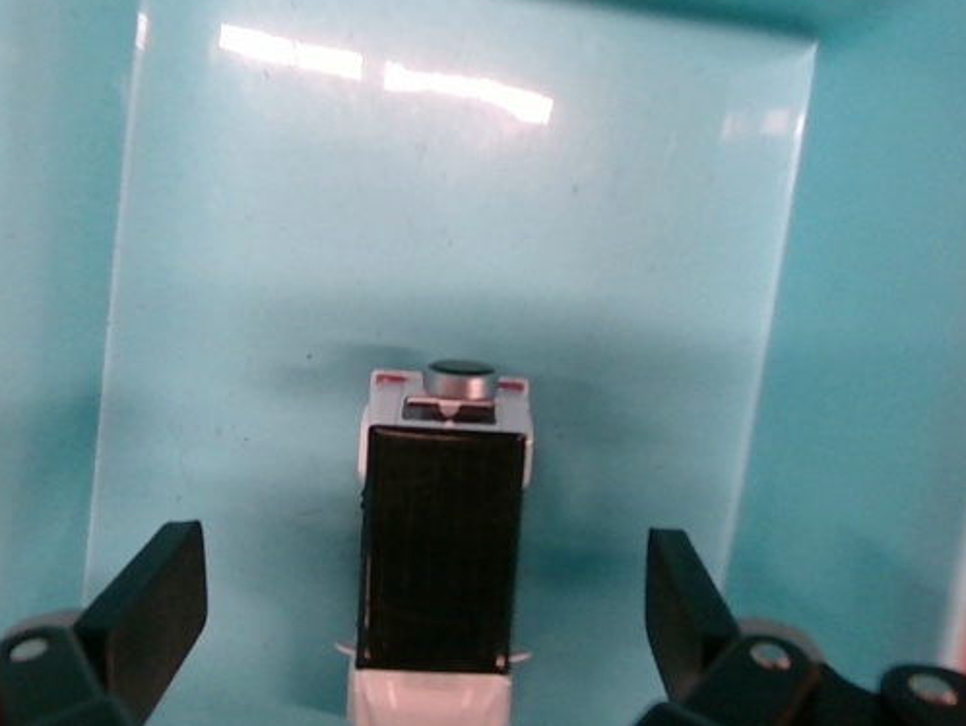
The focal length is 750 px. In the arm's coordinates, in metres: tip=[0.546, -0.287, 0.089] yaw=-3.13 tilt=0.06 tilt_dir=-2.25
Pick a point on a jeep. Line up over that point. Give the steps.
Jeep: at (441, 550)
Spot straight below the gripper: (434, 489)
Gap right in the picture: about 0.002 m
Gap up in the picture: about -0.017 m
Picture right, in the arm's axes = (cos(yaw), sin(yaw)) = (cos(-3.13), sin(-3.13)) = (-1.000, -0.012)
Picture up, in the arm's axes = (-sin(yaw), cos(yaw)) = (0.012, -1.000)
Move = gap right * picture right + gap up * picture up = 0.002 * (-1.000, -0.012) + (-0.017) * (0.012, -1.000) = (-0.002, 0.017) m
Target = tip + move = (0.546, -0.287) + (-0.002, 0.017) = (0.544, -0.270) m
Length of the move = sqrt((-0.002)^2 + 0.017^2) = 0.017 m
Lined up to begin with (within 0.02 m)? 0.017 < 0.02, so yes
